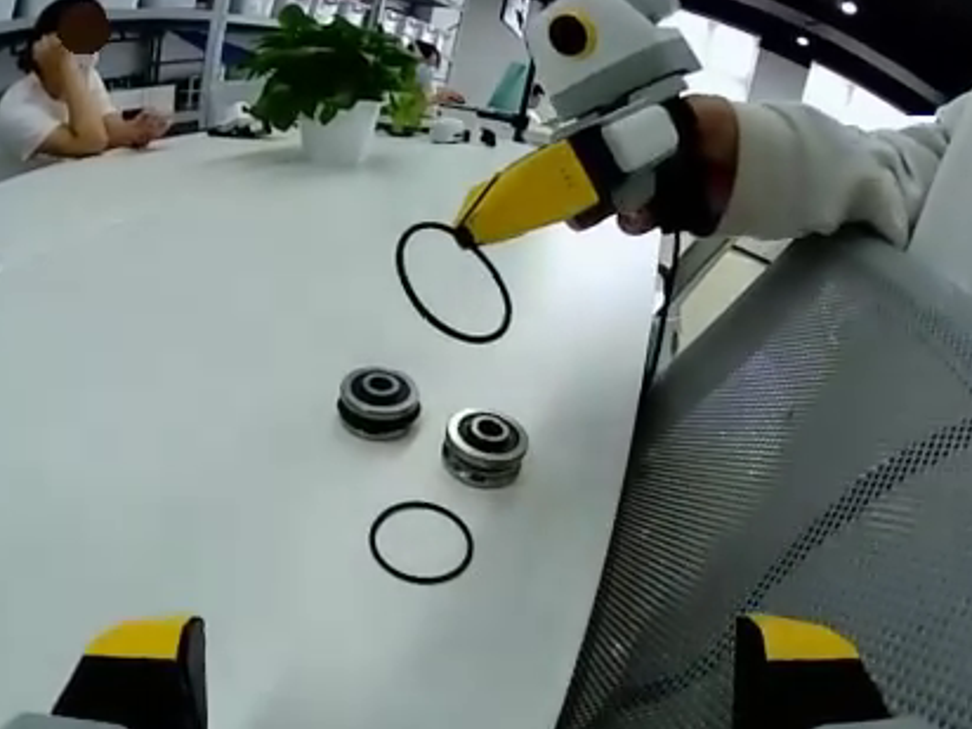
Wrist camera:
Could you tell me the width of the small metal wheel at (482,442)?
4.0 cm

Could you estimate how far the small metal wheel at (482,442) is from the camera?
24.2 cm

